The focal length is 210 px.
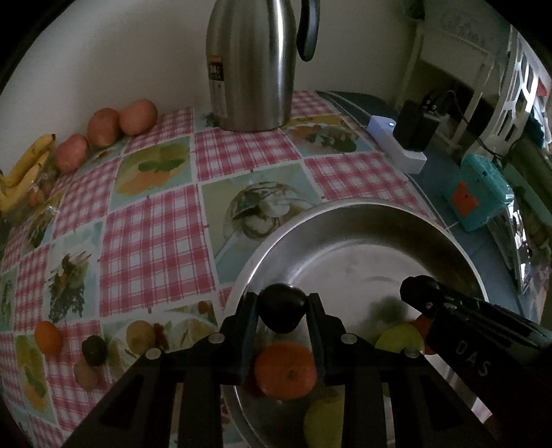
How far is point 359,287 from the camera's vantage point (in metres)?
0.167

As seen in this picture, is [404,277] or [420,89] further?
[420,89]

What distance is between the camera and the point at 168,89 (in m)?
0.288

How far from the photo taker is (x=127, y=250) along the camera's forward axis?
0.173 m

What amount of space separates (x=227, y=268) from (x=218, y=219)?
0.173 feet

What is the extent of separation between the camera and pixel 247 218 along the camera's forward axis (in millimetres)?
197

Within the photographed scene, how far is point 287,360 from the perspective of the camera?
109mm

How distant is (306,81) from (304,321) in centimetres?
47.0

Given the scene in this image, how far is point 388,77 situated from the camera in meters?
0.383

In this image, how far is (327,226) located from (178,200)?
15.5 centimetres

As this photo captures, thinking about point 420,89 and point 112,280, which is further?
point 420,89

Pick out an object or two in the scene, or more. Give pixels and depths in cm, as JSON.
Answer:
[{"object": "dark plum", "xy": [280, 308], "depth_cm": 11.0}, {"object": "table", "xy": [151, 241], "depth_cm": 18.0}, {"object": "bowl", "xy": [345, 214], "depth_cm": 17.0}]

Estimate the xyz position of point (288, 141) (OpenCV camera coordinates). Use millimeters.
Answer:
(13, -138, 266)

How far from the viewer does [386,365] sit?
0.062m

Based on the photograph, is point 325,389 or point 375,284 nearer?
point 325,389

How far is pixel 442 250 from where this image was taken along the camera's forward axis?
0.538ft

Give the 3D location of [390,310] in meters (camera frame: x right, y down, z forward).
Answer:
(0.096, 0.059, 0.158)
